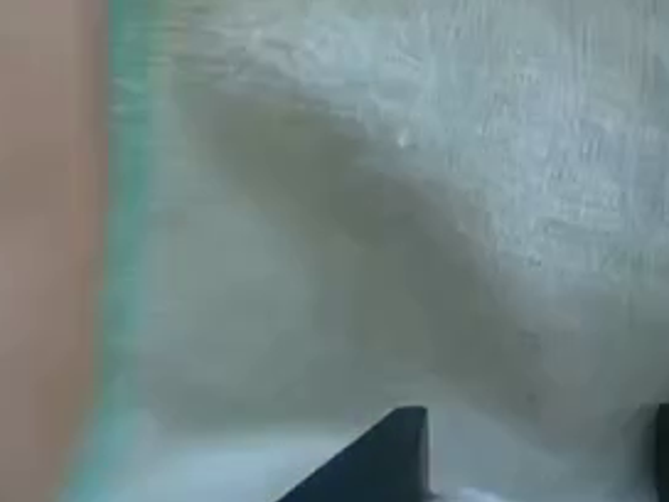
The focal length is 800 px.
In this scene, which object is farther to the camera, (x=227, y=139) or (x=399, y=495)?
(x=227, y=139)

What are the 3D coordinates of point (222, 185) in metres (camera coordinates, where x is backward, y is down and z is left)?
(-0.137, -0.010, 0.018)

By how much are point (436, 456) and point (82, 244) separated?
0.268 ft

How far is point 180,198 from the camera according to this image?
0.140 m

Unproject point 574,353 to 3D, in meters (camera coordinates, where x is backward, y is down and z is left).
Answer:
(-0.106, 0.014, -0.033)

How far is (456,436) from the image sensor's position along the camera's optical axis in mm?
117

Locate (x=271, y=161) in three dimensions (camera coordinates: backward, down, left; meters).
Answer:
(-0.132, -0.014, 0.009)

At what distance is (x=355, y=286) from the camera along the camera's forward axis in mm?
127

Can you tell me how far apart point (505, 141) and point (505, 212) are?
0.034 ft

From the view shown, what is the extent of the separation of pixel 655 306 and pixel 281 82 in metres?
0.066

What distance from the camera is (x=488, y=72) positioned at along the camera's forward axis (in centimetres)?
11.4

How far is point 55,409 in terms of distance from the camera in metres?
0.165

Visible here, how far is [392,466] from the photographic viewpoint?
84 mm

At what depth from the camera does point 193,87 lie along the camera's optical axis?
136mm

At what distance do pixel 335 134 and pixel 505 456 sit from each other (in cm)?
5.5

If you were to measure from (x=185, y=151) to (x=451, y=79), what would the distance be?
47 millimetres

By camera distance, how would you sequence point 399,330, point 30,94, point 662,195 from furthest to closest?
point 30,94 → point 399,330 → point 662,195

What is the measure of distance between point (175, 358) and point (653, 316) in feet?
0.258

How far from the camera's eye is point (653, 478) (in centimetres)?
10.5

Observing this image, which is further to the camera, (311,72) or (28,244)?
(28,244)

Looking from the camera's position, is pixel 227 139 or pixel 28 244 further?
pixel 28 244

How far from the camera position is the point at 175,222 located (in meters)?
0.141

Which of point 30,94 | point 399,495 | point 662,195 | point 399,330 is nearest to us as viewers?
point 399,495
